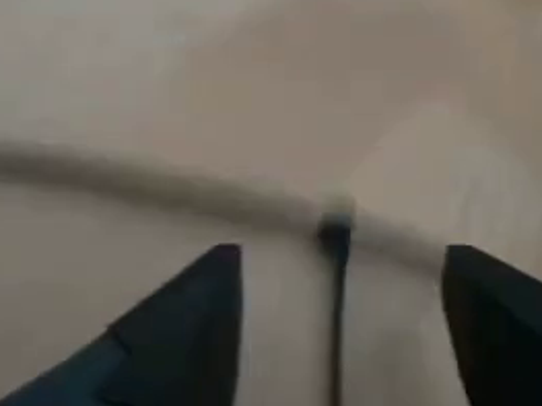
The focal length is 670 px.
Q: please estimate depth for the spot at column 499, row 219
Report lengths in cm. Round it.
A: 13 cm, roughly.
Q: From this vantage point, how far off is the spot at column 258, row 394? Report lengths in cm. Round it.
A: That's 11 cm.
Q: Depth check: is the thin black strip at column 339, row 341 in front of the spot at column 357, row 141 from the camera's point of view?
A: yes
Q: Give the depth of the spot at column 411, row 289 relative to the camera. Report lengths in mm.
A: 124 mm or so.
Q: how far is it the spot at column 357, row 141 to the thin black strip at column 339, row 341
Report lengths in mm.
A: Somewhere around 43 mm.
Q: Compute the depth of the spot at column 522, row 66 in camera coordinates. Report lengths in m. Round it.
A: Maybe 0.16 m.
